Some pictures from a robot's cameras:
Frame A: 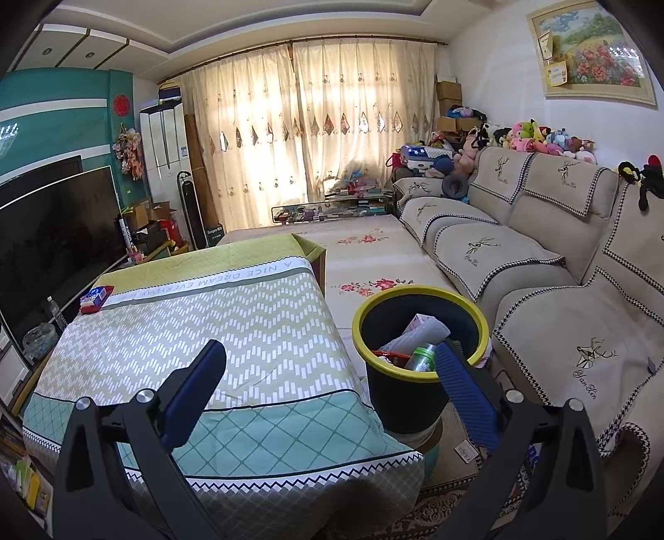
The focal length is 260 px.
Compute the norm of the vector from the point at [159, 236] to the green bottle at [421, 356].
237.1 centimetres.
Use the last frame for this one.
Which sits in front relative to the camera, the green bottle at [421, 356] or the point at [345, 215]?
The green bottle at [421, 356].
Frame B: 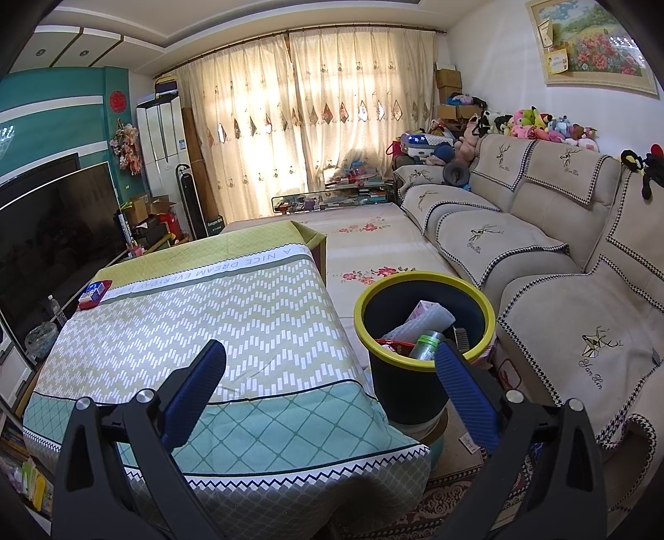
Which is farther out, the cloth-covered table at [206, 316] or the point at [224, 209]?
The point at [224, 209].
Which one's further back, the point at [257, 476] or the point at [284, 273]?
The point at [284, 273].
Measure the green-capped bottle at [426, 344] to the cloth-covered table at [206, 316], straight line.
35.3 centimetres.
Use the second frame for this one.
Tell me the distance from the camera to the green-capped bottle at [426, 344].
39.1 centimetres.
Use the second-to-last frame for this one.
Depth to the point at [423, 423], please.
42.1 centimetres.
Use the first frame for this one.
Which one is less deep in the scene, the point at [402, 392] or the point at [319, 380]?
The point at [319, 380].
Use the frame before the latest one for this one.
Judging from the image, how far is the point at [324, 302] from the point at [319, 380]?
16.2 centimetres.
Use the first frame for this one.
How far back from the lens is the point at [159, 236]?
195.3 centimetres.
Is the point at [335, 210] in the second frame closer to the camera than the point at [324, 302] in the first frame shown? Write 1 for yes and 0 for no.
0
